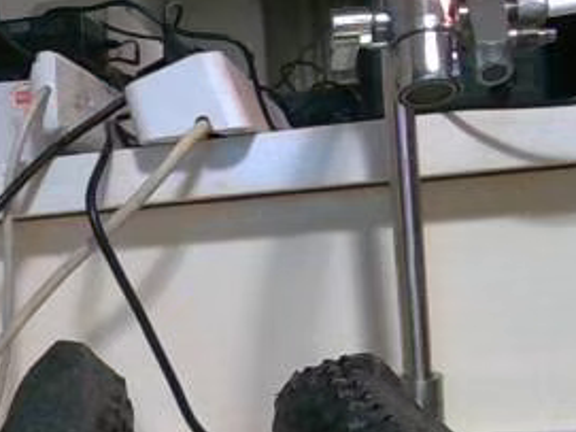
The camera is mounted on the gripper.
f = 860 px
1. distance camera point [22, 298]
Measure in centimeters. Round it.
Approximately 57 cm
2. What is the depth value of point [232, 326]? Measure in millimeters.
Approximately 559 mm
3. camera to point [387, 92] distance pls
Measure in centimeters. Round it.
Approximately 48 cm
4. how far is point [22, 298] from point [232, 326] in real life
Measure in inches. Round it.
Approximately 6 in
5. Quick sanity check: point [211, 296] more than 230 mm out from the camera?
Yes
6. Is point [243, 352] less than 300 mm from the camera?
No
